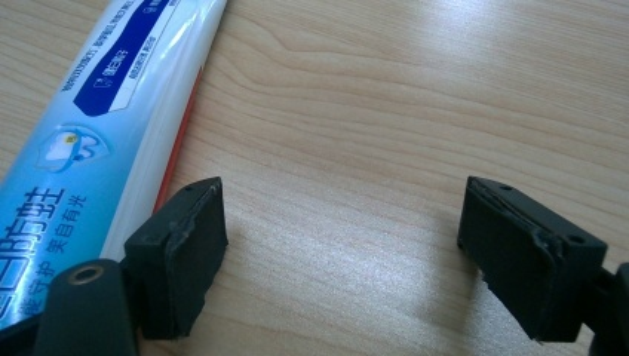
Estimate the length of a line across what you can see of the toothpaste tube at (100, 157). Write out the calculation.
Actual size ≈ 3.6 cm
Edges: (40, 121), (157, 191)
Apparent size = √((157 − 40)² + (191 − 121)²) = 136 px
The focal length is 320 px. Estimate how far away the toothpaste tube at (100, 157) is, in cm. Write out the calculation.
Distance from the camera = focal length × actual size / apparent size = 320 × 3.6 / 136 = 8.5 cm
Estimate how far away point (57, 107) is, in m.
0.09
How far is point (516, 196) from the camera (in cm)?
7.7
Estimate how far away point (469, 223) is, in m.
0.09
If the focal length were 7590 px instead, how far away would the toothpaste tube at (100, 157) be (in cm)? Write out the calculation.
Distance from the camera = focal length × actual size / apparent size = 7590 × 3.6 / 136 = 200.9 cm
